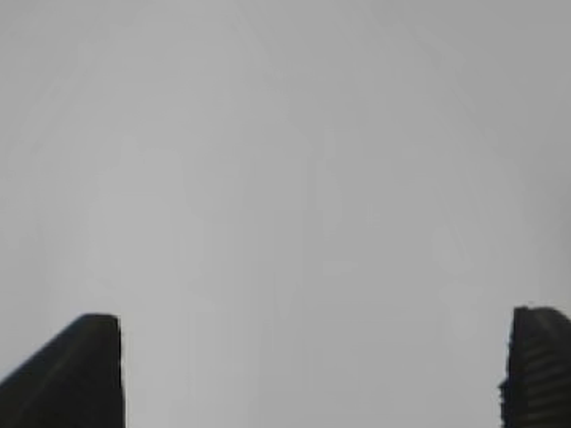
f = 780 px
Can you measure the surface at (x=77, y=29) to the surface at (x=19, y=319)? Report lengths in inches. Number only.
8.0
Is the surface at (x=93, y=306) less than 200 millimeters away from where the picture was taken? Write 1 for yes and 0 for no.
0
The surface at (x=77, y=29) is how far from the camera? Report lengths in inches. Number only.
19.8
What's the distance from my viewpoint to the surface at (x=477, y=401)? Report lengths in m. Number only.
0.364
